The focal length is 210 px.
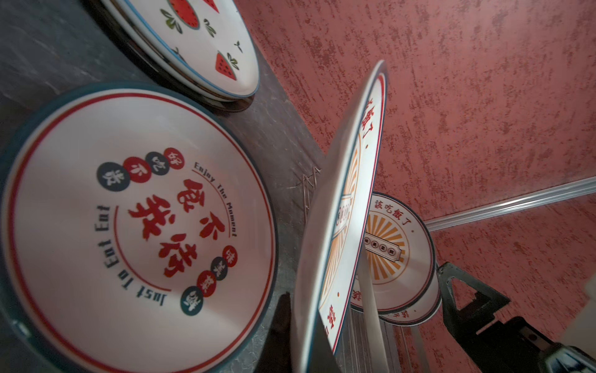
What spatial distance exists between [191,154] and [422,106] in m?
0.57

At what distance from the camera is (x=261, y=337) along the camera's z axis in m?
0.22

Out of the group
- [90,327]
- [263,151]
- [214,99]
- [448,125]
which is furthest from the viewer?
[448,125]

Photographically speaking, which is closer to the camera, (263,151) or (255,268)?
(255,268)

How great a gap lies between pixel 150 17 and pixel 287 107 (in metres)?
0.34

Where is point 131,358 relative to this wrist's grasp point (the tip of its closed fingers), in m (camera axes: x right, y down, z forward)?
(-0.086, 0.034, 0.016)

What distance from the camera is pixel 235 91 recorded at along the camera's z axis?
25.4cm

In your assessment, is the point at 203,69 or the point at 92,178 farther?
the point at 203,69

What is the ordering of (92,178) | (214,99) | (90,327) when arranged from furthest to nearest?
(214,99), (92,178), (90,327)

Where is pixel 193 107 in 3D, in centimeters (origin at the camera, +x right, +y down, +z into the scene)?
(-9.6, -6.9, 19.7)

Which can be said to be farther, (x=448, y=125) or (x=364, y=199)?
(x=448, y=125)

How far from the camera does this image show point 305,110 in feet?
1.90

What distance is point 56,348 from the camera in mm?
89

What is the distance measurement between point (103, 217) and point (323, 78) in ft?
1.66

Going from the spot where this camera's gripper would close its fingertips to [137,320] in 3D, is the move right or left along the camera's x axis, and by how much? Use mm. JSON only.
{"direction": "left", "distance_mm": 91}

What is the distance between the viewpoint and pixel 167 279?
14.5cm

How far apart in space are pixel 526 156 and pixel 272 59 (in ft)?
2.57

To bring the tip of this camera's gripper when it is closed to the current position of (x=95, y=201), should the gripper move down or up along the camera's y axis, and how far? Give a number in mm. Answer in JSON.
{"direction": "up", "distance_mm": 42}

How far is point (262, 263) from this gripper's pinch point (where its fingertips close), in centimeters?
13.2

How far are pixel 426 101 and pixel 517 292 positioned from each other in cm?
62.6

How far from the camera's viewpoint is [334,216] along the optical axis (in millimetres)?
72

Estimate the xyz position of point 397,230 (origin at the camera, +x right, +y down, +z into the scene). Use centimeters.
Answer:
(16.1, 6.6, 33.1)

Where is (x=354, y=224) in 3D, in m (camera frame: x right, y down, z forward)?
(0.053, 0.033, 0.189)

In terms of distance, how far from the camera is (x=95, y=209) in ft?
0.40

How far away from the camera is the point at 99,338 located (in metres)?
0.10

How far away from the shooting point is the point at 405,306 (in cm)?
26.7

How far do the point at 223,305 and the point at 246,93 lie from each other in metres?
0.22
